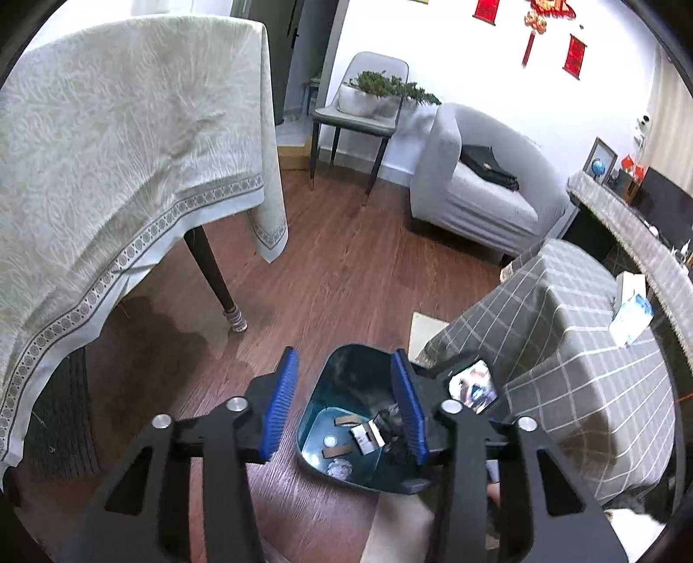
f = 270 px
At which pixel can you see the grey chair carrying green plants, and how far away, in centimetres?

(354, 122), 107 cm

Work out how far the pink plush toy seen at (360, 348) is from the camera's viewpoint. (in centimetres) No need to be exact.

not in the image

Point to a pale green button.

not found

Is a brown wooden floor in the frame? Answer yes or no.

yes

